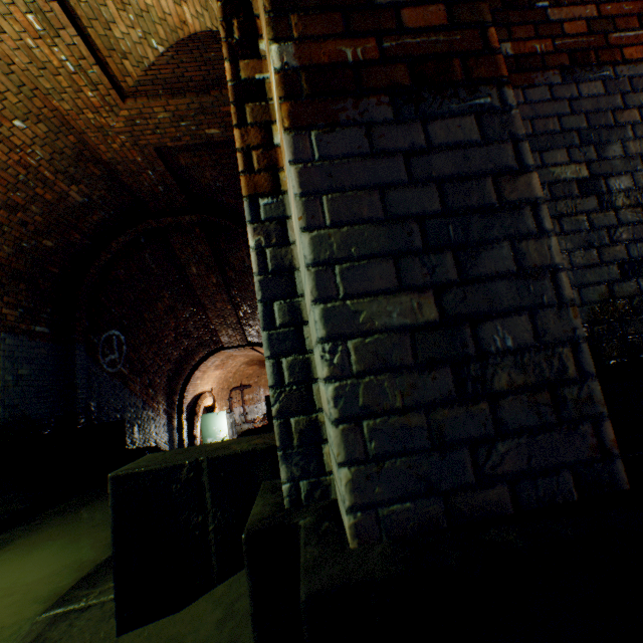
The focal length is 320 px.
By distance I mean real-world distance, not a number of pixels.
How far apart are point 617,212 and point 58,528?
466 cm

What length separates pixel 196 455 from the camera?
131 centimetres

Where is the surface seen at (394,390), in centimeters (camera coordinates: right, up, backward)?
(17, -16, -75)

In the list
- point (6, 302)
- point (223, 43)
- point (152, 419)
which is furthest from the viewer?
point (152, 419)

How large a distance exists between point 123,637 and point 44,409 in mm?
5947

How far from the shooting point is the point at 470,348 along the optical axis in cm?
78

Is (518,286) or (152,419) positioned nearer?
(518,286)

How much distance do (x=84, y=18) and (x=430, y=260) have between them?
4629mm

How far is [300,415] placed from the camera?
3.29 ft

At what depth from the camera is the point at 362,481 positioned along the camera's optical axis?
711 millimetres

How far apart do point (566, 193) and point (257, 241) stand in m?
1.62

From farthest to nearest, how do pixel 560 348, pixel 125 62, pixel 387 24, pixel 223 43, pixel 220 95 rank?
1. pixel 220 95
2. pixel 125 62
3. pixel 223 43
4. pixel 387 24
5. pixel 560 348

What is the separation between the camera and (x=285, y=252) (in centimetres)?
109

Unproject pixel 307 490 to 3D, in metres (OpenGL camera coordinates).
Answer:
(-0.04, -0.51, -0.97)

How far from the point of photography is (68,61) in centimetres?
353

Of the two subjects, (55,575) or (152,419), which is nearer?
(55,575)

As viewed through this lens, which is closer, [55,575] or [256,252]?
[256,252]

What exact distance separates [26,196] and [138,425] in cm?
579

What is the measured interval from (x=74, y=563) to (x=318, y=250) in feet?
9.03

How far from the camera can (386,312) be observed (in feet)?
2.55

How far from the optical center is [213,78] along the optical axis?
4074 mm

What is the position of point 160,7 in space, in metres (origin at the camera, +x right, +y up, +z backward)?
(-1.46, 2.85, -2.92)

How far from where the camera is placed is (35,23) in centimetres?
314
